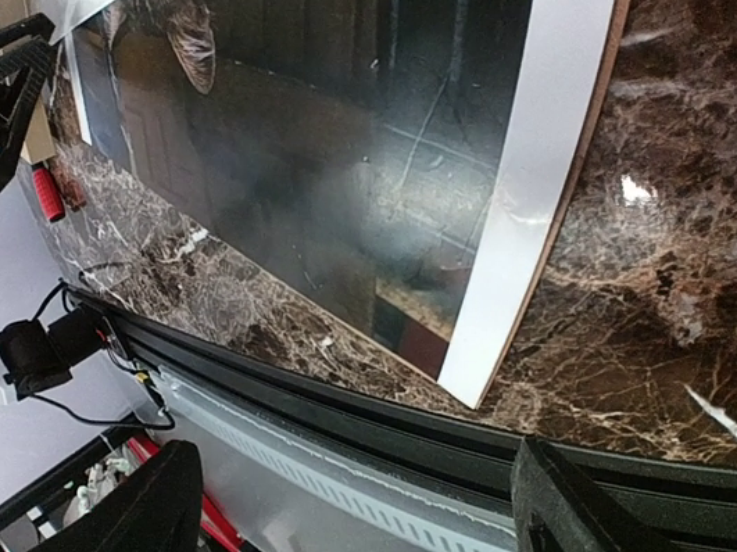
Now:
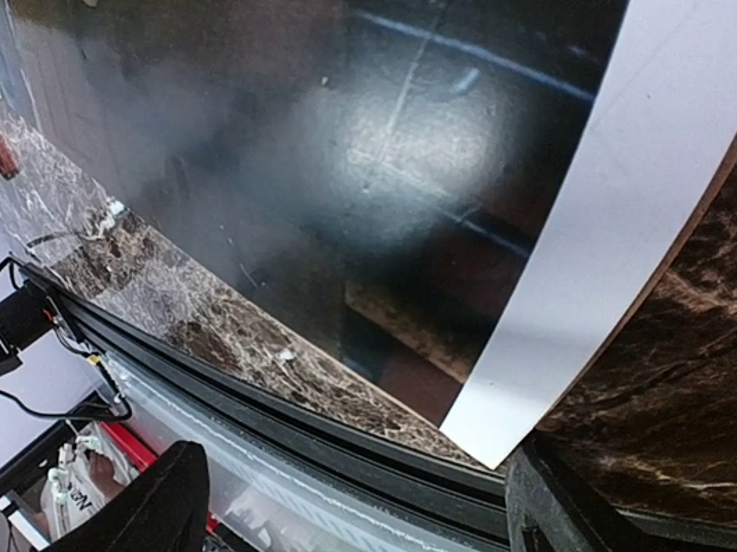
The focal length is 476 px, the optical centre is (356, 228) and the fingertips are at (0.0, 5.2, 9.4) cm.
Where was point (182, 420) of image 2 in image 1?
[227, 421]
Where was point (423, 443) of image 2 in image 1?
[421, 401]
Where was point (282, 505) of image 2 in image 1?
[313, 495]
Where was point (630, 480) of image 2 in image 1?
[555, 414]
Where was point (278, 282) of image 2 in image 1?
[331, 283]
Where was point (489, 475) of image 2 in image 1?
[472, 423]
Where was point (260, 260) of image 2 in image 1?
[319, 268]
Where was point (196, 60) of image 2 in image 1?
[283, 139]
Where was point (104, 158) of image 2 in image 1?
[199, 198]
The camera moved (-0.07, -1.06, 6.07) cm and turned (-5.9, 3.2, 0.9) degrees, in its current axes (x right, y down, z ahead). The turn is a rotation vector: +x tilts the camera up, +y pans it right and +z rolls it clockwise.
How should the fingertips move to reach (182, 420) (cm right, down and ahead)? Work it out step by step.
Same point in image 1: (227, 421)
Lens distortion: large, but it mostly cancels out here
Corrected for the turn = (227, 421) rotated by (5.9, -3.2, -0.9) degrees = (206, 371)
Parallax in y = 371 - 420 = -49 px
Pixels from centre = 371 - 228 = 143 px
Depth = (focal length * move down - pixels from centre * move ahead) / parallax = (476 * (-1.06) - 143 * 6.07) / (-49) = (-504.56 - 868.01) / (-49) = -1372.57 / (-49) = 28.0 cm
Right of the camera ~ -11.4 cm
Down from the camera ~ 12.6 cm
Offset = (right, down, depth) - fingertips = (-11.4, 12.6, 28.0) - (0.0, 5.2, 9.4) = (-11.4, 7.4, 18.6) cm
If I closed now, would that point be between the fingertips? no
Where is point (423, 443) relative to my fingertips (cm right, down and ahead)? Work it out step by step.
Same point in image 1: (421, 401)
Lens distortion: large, but it mostly cancels out here
Corrected for the turn = (421, 401) rotated by (5.9, -3.2, -0.9) degrees = (395, 346)
Parallax in y = 346 - 443 = -97 px
Pixels from centre = 346 - 228 = 118 px
Depth = (focal length * move down - pixels from centre * move ahead) / parallax = (476 * (-1.06) - 118 * 6.07) / (-97) = (-504.56 - 716.26) / (-97) = -1220.82 / (-97) = 12.6 cm
Right of the camera ~ 1.9 cm
Down from the camera ~ 6.2 cm
Offset = (right, down, depth) - fingertips = (1.9, 6.2, 12.6) - (0.0, 5.2, 9.4) = (1.9, 1.0, 3.2) cm
If I closed now, would that point be between the fingertips? no
